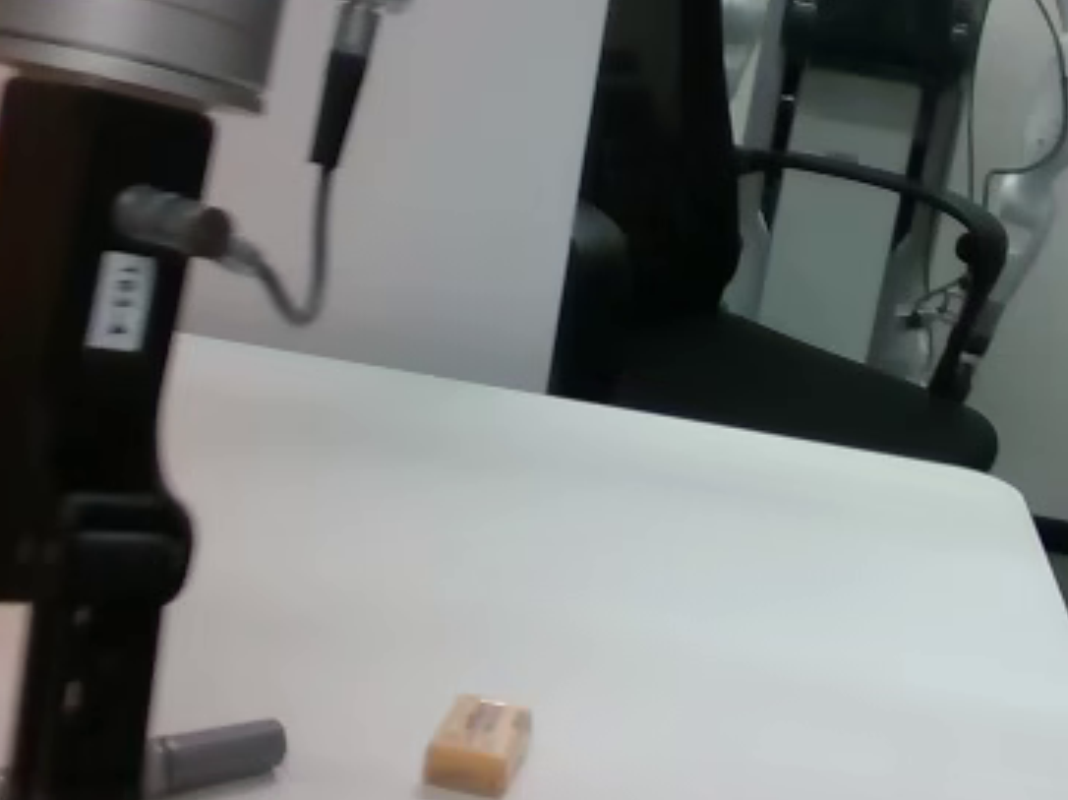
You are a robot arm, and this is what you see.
Before I do anything, I need to know how wide the eraser is. Give it in inches. No need to be exact. Digits only. -> 1
What depth would a depth sensor at the camera report for the eraser (inches)? No need to be exact. Digits only. -> 19
